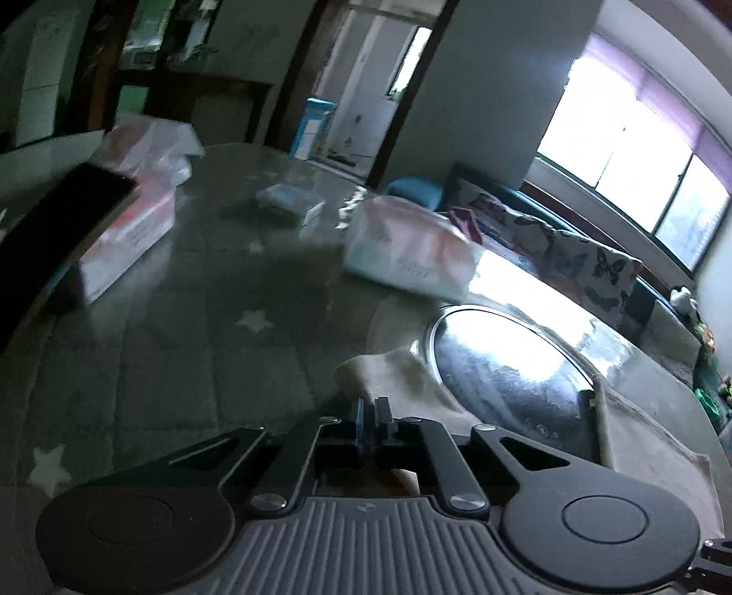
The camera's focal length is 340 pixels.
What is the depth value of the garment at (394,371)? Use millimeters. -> 195 mm, roughly.
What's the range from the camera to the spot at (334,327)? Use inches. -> 9.7 in or so.
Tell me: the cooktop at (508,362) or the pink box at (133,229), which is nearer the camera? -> It's the pink box.
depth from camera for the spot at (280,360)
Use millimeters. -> Its depth is about 202 mm.
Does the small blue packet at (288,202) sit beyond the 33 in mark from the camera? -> No
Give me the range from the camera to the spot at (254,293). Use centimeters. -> Roughly 24.2 cm.
